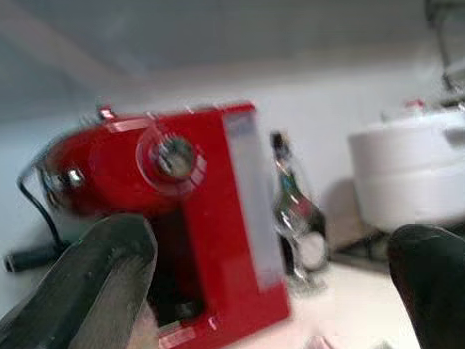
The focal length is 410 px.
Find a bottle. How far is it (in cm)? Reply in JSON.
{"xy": [297, 214], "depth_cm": 62.3}
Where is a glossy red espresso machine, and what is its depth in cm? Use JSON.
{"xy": [186, 169], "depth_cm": 43.9}
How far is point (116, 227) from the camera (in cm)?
8.3
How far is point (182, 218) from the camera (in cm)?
45.9
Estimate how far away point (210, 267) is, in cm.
46.1
